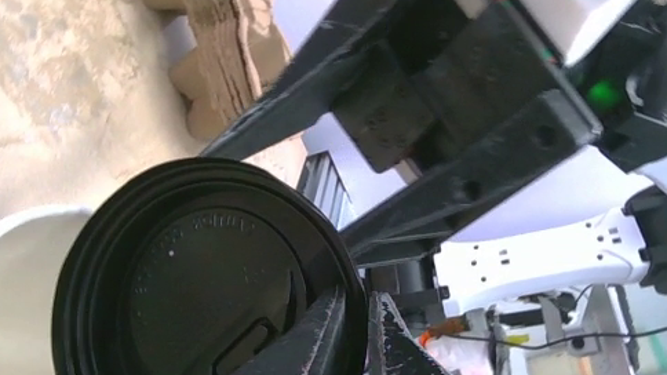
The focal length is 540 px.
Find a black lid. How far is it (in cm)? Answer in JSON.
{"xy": [204, 257], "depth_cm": 15.6}
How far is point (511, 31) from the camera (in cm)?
18.8
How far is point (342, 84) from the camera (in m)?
0.23
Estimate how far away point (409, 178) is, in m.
0.26
